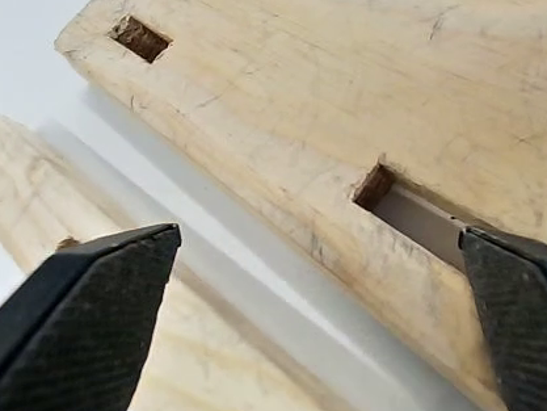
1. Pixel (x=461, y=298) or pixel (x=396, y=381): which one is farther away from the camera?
Pixel (x=396, y=381).
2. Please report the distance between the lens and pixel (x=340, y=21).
12.6 cm.
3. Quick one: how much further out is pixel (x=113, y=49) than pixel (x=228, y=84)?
3.2 cm.
